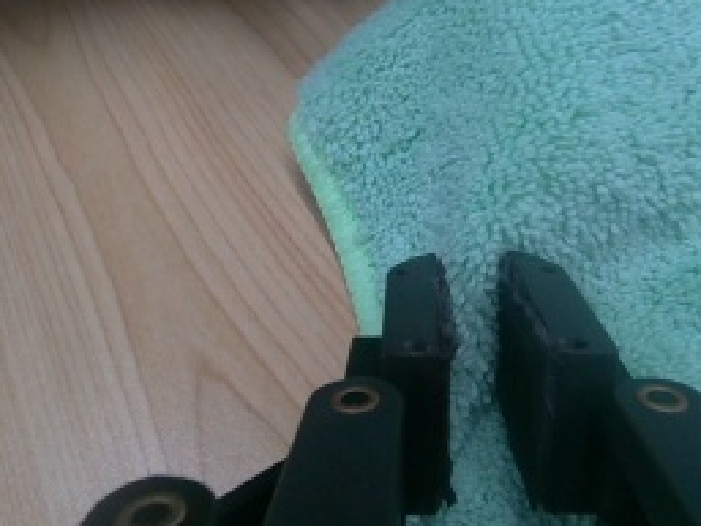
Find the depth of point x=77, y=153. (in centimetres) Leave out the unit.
17.7
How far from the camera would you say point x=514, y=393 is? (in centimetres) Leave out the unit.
8.2
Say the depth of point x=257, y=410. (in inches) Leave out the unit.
4.8
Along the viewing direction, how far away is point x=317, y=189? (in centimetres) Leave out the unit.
12.8
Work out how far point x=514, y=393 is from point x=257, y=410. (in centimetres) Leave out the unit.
5.8
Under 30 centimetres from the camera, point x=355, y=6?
yes
